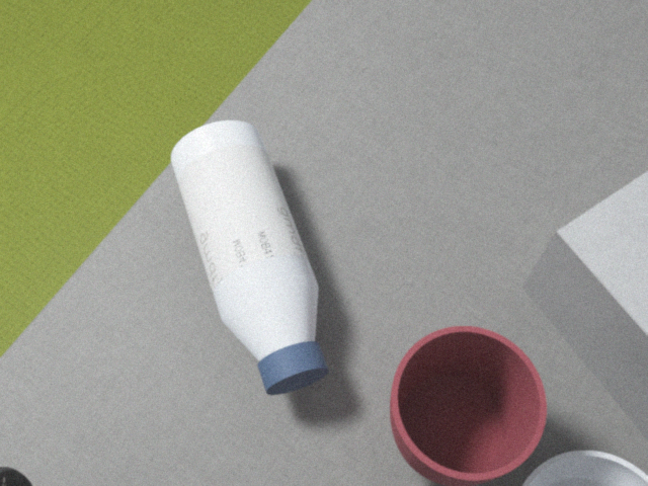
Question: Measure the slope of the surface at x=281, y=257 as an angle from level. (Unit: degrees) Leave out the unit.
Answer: 29

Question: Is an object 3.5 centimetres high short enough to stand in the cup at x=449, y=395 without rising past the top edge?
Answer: Yes

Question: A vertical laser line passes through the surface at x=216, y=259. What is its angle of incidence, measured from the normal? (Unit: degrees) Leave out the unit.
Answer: 46

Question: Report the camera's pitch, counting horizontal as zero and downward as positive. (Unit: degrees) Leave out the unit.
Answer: 66

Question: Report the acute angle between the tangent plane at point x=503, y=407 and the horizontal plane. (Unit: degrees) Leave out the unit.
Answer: 83

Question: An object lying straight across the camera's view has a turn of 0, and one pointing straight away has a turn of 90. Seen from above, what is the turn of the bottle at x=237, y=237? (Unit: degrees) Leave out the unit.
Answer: 70

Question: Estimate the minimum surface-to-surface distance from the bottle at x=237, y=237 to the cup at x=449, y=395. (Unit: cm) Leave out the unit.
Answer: 3.1

